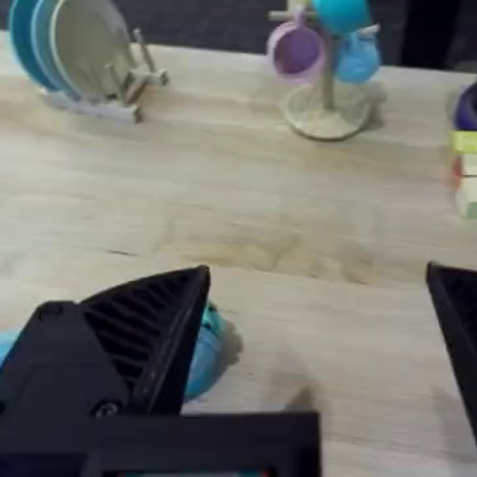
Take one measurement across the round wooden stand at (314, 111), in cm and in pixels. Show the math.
Real size: about 10.0 cm
Edge pixels: (284, 111), (370, 111)
Size in pixels = 370 - 284 = 86 px
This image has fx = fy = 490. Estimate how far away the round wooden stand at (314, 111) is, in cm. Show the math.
Distance from the camera = focal length * real size / size in pixels = 490 * 10.0 / 86 = 57.0 cm
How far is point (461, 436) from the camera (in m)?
0.38
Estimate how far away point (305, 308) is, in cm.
43.6
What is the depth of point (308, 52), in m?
0.49
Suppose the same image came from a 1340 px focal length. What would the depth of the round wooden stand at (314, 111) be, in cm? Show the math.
Distance from the camera = focal length * real size / size in pixels = 1340 * 10.0 / 86 = 155.8 cm
